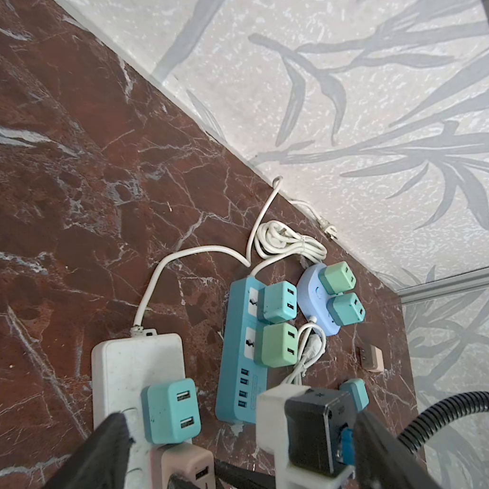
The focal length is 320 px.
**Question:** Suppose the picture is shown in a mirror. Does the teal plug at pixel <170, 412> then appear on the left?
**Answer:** no

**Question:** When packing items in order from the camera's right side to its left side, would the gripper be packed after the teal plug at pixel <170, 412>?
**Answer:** no

